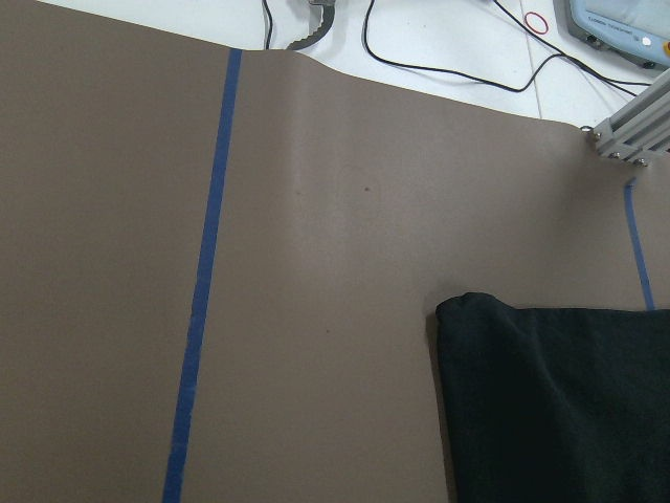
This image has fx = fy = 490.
Looking at the spot at (x=610, y=26) and the spot at (x=34, y=167), the camera sits closer to the spot at (x=34, y=167).
Measured from the camera, the farther of the spot at (x=72, y=341) and the spot at (x=638, y=37) is the spot at (x=638, y=37).
The distance between the camera and the spot at (x=19, y=451) comes out to 27.2 cm.
In the real scene, the spot at (x=528, y=234) and the spot at (x=72, y=341) are separated by 36.7 cm, point to point.
Looking through the camera, the spot at (x=89, y=399) is about 29.1 cm away.
